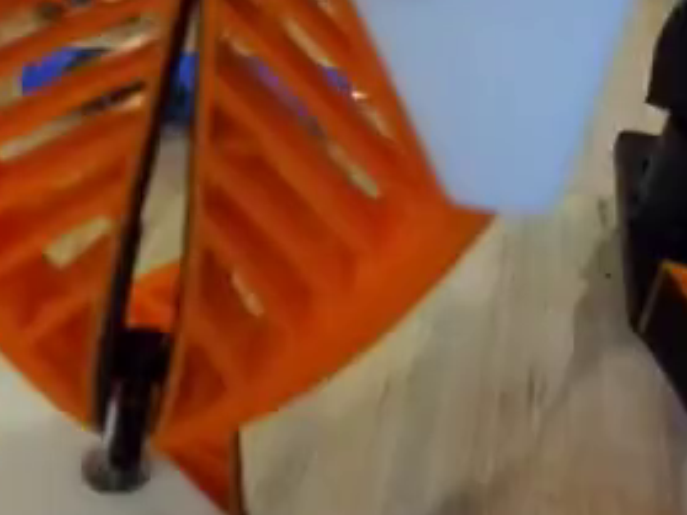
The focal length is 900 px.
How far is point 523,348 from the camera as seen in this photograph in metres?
0.433

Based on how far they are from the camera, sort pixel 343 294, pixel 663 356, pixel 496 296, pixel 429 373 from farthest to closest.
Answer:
pixel 496 296
pixel 429 373
pixel 663 356
pixel 343 294

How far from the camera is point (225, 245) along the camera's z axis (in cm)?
13.1

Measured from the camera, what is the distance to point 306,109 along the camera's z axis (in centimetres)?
12.1

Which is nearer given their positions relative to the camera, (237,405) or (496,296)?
(237,405)

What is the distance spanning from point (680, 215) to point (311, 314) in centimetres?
39.4

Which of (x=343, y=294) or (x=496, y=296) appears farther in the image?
(x=496, y=296)

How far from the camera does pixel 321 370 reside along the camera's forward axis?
0.140 metres

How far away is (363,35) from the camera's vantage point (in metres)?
0.111

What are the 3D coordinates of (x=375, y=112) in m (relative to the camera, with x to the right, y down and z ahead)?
(0.004, -0.019, 0.119)

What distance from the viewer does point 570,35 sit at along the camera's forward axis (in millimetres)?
111

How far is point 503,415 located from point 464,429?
0.021m

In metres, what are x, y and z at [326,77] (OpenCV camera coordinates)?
(-0.002, -0.024, 0.120)

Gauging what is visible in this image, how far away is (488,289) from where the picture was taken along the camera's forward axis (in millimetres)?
466

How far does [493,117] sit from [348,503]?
257mm

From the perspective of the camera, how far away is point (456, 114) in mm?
115

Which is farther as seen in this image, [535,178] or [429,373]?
[429,373]

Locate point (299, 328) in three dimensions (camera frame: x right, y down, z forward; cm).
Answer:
(-0.7, 1.1, 13.6)

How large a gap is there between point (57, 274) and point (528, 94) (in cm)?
7.5

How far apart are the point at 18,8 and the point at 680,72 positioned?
1.285 feet

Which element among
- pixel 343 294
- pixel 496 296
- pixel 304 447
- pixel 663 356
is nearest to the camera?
pixel 343 294

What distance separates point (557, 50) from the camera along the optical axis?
0.112 meters

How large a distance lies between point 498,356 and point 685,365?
227 mm
